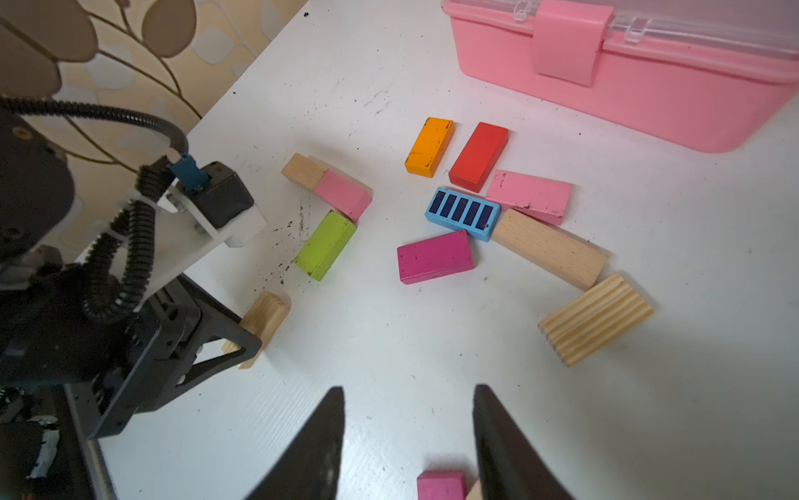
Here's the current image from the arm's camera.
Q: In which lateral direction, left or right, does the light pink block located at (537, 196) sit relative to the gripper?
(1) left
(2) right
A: 2
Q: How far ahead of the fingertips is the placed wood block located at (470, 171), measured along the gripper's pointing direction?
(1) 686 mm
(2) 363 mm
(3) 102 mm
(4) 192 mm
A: 4
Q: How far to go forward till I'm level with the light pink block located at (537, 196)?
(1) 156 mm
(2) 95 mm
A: 1
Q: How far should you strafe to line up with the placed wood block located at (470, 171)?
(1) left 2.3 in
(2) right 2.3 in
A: 2
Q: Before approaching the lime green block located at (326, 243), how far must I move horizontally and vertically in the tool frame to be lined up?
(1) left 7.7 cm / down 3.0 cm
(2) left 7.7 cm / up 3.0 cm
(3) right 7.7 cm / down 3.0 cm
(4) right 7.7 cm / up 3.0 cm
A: 1
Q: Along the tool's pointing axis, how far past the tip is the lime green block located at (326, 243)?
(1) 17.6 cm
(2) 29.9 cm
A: 1
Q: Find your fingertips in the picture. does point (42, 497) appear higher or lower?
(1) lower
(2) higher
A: 1
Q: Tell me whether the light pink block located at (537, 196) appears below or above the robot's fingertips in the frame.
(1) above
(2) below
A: 1
